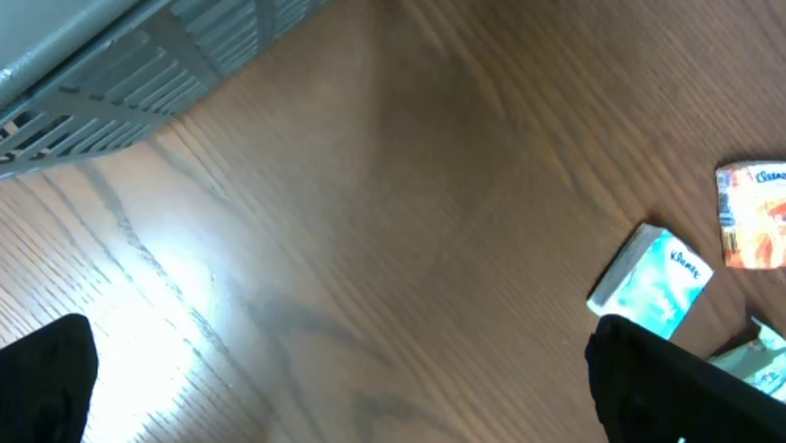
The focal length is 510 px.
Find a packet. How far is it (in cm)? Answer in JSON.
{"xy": [763, 361], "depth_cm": 35.6}
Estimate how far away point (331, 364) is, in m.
0.356
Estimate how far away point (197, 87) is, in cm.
28.2
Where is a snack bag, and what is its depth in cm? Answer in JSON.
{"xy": [763, 186], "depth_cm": 35.3}
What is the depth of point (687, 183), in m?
0.381
